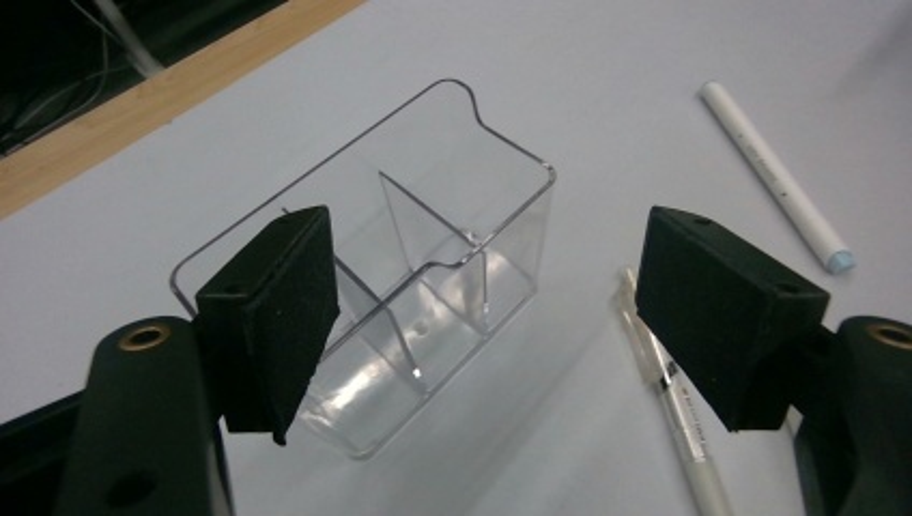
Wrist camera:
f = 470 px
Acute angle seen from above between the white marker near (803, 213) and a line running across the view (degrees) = 79
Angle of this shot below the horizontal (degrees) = 56
